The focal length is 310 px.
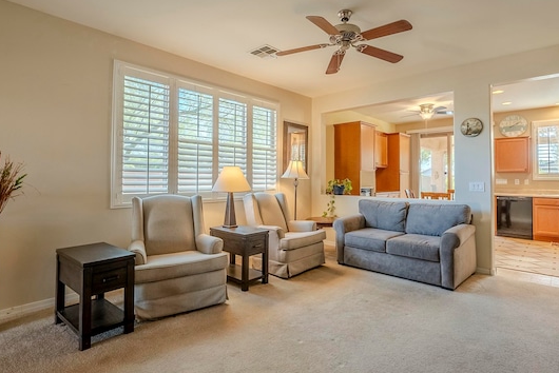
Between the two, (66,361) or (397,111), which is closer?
(66,361)

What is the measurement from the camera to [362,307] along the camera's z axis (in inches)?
121

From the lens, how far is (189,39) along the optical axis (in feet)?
11.8

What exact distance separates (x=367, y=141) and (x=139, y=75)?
14.2ft

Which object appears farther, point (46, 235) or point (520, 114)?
point (520, 114)

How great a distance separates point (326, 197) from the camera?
19.4 ft

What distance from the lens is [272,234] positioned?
4.05 m

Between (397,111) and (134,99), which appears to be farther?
(397,111)

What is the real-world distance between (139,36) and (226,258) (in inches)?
104

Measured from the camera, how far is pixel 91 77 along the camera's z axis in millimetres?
3381

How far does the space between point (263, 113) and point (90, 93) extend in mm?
2471

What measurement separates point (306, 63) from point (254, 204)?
2.07 metres

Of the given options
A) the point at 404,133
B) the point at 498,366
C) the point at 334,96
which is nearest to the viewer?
the point at 498,366

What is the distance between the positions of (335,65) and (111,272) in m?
2.82

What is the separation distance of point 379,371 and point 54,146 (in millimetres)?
3461

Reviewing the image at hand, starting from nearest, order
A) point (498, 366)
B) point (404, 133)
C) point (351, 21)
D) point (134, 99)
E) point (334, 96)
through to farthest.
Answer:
point (498, 366), point (351, 21), point (134, 99), point (334, 96), point (404, 133)

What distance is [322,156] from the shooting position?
19.6 ft

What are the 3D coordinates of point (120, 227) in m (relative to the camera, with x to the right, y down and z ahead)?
(-1.77, 0.45, 3.63)

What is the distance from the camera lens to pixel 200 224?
3652 millimetres

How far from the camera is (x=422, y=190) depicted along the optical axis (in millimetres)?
8335

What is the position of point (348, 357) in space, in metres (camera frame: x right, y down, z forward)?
(0.49, 1.20, 2.22)

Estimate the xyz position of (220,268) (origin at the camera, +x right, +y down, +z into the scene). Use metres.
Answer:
(-0.58, 0.81, 3.19)

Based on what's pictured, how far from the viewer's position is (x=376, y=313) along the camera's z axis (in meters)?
2.92
